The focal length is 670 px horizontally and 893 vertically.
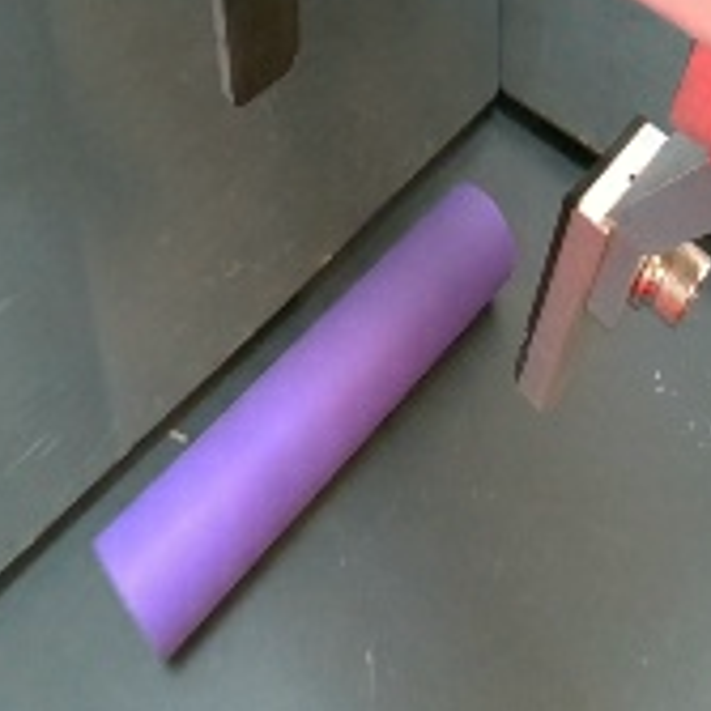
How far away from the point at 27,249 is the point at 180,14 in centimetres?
7.8

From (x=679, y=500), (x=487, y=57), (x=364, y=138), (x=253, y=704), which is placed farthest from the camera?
(x=487, y=57)

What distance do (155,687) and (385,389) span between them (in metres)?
0.09

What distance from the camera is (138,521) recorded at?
0.588ft

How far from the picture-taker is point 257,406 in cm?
19.6

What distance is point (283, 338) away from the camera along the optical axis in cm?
24.5

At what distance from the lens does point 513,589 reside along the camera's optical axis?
19.9 centimetres

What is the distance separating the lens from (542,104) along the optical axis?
0.928ft

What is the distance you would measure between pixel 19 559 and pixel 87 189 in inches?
3.55

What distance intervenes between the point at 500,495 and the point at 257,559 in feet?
0.25

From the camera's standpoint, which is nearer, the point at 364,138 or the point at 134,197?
the point at 134,197

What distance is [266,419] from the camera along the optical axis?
19.3 centimetres

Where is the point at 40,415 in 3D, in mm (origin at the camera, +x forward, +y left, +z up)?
(203, 97, -14)

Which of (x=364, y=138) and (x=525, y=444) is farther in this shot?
(x=364, y=138)

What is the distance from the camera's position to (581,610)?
195mm

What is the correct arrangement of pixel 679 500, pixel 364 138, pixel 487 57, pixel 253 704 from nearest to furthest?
pixel 253 704, pixel 679 500, pixel 364 138, pixel 487 57

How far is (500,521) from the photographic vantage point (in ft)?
0.69

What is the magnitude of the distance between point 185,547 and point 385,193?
0.14 metres

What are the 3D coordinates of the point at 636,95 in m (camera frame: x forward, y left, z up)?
(0.263, -0.112, 0.077)

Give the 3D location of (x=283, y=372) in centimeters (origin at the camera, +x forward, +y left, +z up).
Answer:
(20.2, 2.2, -0.4)

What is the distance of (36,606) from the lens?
0.20 m

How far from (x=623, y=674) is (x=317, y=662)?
8.5 cm

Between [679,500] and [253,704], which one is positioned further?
[679,500]
